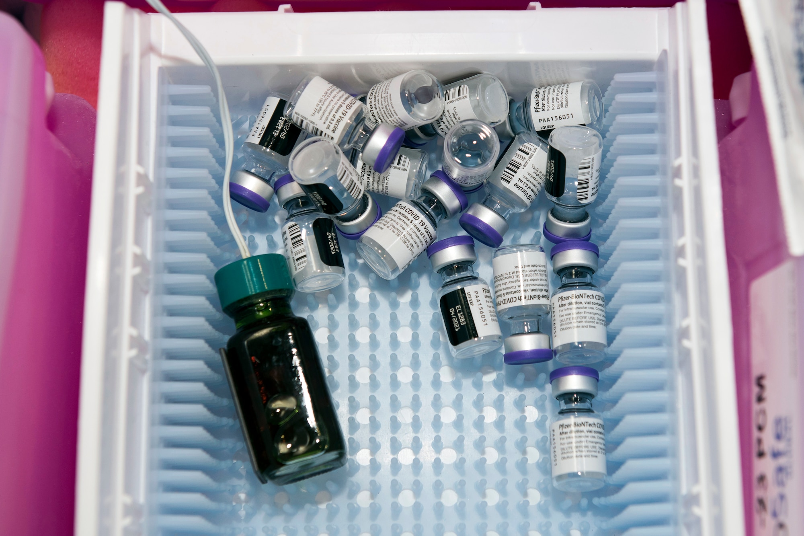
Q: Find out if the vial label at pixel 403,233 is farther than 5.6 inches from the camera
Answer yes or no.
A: Yes.
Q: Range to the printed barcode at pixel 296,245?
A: About 12.5 inches.
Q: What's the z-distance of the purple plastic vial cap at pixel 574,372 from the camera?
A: About 12.2 inches.
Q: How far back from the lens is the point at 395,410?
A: About 12.8 inches.
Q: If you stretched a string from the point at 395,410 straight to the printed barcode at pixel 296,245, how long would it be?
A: About 2.5 inches.
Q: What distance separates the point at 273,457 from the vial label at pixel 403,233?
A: About 3.1 inches.
